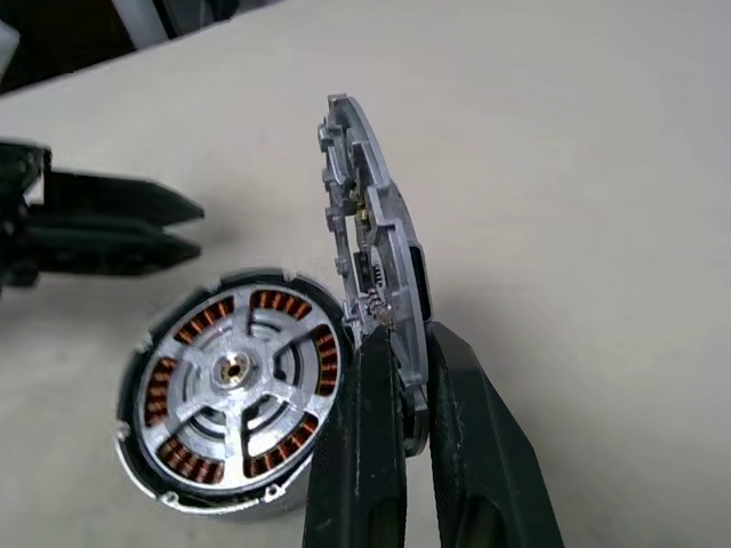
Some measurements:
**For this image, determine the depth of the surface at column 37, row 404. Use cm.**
19.7 centimeters

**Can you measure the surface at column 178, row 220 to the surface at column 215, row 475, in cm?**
13.4 centimeters

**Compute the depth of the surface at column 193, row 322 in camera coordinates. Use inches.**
6.6 inches

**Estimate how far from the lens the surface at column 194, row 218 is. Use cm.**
22.8 centimeters

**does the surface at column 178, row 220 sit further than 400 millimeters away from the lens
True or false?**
false

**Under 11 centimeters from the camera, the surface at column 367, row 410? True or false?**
true

